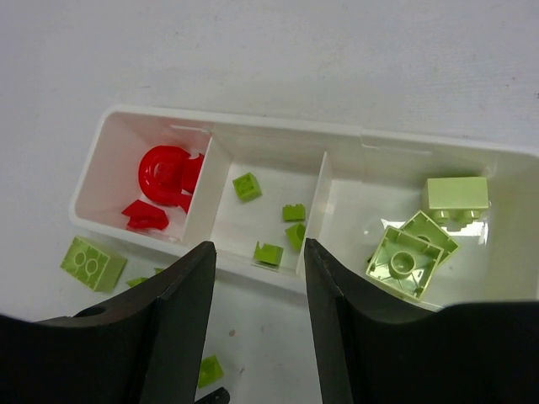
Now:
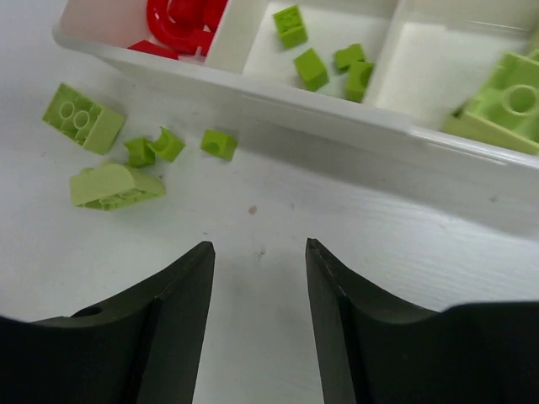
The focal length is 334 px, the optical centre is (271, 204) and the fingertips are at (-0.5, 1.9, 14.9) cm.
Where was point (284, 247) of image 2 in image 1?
[259, 363]
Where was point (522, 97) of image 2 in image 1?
[403, 260]
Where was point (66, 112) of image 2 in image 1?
[79, 260]
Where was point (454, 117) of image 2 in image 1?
[367, 262]
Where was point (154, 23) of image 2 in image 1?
[145, 186]
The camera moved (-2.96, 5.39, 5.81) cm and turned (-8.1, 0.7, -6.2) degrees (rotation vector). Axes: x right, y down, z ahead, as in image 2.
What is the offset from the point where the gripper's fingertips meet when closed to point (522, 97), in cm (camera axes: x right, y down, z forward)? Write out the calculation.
Same point in image 1: (403, 260)
Lens distortion: small
With the camera's turn undone = (403, 260) rotated by (8.1, -0.7, 6.2) degrees = (392, 226)
Disparity in x = 392 - 522 = -130 px
Pixels from centre = 392 - 271 = 121 px
Depth = (focal length * move right - pixels from centre * move ahead) / disparity = (334 * (-2.96) - 121 * 5.81) / (-130) = (-988.64 - 703.01) / (-130) = -1691.65 / (-130) = 13.0 cm
Right of the camera = (x - centre x) * depth / focal length = (522 - 271) * 13.0 / 334 = 9.8 cm
Down from the camera = (y - centre y) * depth / focal length = (97 - 204) * 13.0 / 334 = -4.2 cm
From the fingertips = (right, down, depth) - fingertips = (9.8, -4.2, 13.0) - (-0.5, 1.9, 14.9) = (10.3, -6.1, -1.9) cm
Between the fingers? no
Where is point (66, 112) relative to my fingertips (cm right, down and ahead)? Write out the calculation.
Same point in image 1: (79, 260)
Lens distortion: small
With the camera's turn undone = (79, 260) rotated by (8.1, -0.7, 6.2) degrees = (73, 191)
Disparity in y = 191 - 112 = 79 px
Pixels from centre = 191 - 204 = -13 px
Depth = (focal length * move down - pixels from centre * move ahead) / disparity = (334 * 5.39 - (-13) * 5.81) / 79 = (1800.26 - (-75.53)) / 79 = 1875.79 / 79 = 23.7 cm
Right of the camera ~ -14.7 cm
Down from the camera ~ -6.7 cm
From the fingertips = (right, down, depth) - fingertips = (-14.7, -6.7, 23.7) - (-0.5, 1.9, 14.9) = (-14.2, -8.6, 8.8) cm
Between the fingers? no
